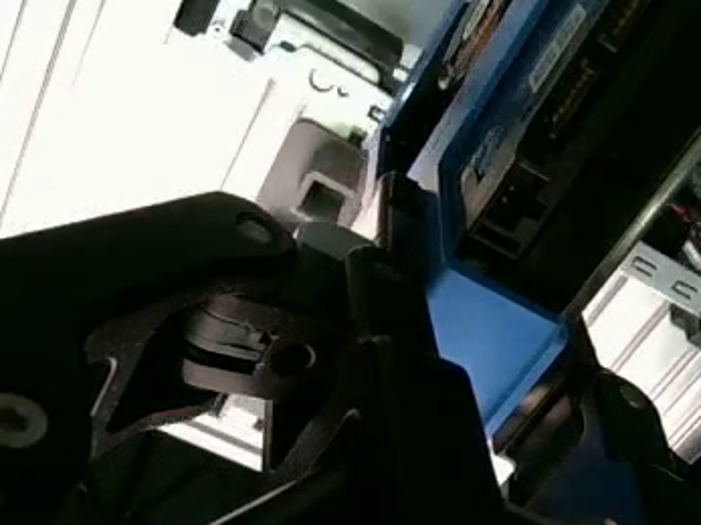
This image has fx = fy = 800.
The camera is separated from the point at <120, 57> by 48.5 centimeters.
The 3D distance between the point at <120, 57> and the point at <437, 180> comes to 37.9 centimeters.
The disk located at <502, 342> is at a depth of 13.0 centimeters.
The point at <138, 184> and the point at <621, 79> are 44.0 centimeters apart.
